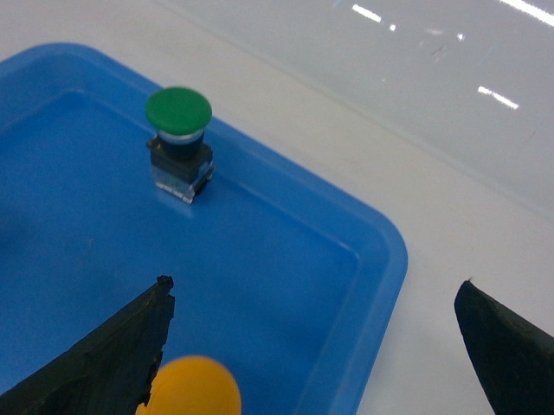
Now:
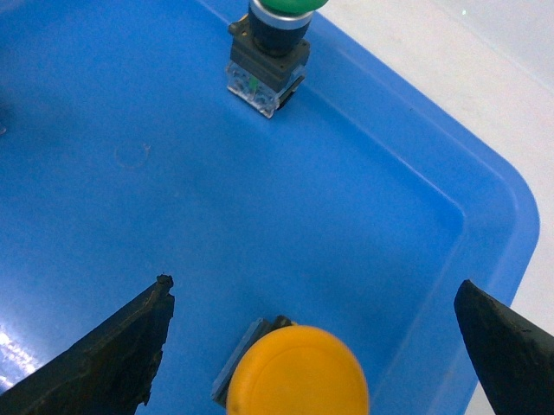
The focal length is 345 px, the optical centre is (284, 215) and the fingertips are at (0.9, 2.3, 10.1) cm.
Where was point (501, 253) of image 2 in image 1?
[380, 283]
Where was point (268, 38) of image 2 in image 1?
[173, 150]
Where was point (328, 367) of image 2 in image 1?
[209, 383]
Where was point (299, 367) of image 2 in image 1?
[186, 385]
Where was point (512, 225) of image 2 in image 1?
[387, 259]
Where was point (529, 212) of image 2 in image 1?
[397, 247]
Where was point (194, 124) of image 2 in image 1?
[128, 216]
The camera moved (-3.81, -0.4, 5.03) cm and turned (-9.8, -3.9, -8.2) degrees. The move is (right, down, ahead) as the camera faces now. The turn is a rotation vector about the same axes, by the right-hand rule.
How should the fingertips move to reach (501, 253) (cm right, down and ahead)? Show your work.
Match in image 1: (380, 283)
Lens distortion: small
With the camera's turn undone = (380, 283) rotated by (9.8, 3.9, 8.2) degrees = (397, 239)
Disparity in x = 397 - 501 = -104 px
Pixels from centre = 397 - 284 = 113 px
Depth = (focal length * move right - pixels from centre * move ahead) / disparity = (345 * (-3.81) - 113 * 5.03) / (-104) = (-1314.45 - 568.39) / (-104) = -1882.84 / (-104) = 18.1 cm
Right of the camera = (x - centre x) * depth / focal length = (501 - 284) * 18.1 / 345 = 11.4 cm
Down from the camera = (y - centre y) * depth / focal length = (253 - 215) * 18.1 / 345 = 2.0 cm
Offset = (right, down, depth) - fingertips = (11.4, 2.0, 18.1) - (0.9, 2.3, 10.1) = (10.5, -0.3, 8.0) cm
If I closed now, would that point be between the fingertips? no
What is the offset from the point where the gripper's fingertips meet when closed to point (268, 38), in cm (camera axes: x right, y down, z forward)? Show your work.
Match in image 1: (173, 150)
Lens distortion: small
With the camera's turn undone = (173, 150) rotated by (9.8, 3.9, 8.2) degrees = (208, 74)
Disparity in x = 208 - 268 = -60 px
Pixels from centre = 208 - 284 = -76 px
Depth = (focal length * move right - pixels from centre * move ahead) / disparity = (345 * (-3.81) - (-76) * 5.03) / (-60) = (-1314.45 - (-382.28)) / (-60) = -932.17 / (-60) = 15.5 cm
Right of the camera = (x - centre x) * depth / focal length = (268 - 284) * 15.5 / 345 = -0.7 cm
Down from the camera = (y - centre y) * depth / focal length = (38 - 215) * 15.5 / 345 = -8.0 cm
Offset = (right, down, depth) - fingertips = (-0.7, -8.0, 15.5) - (0.9, 2.3, 10.1) = (-1.6, -10.3, 5.4) cm
If I closed now, would that point be between the fingertips? no
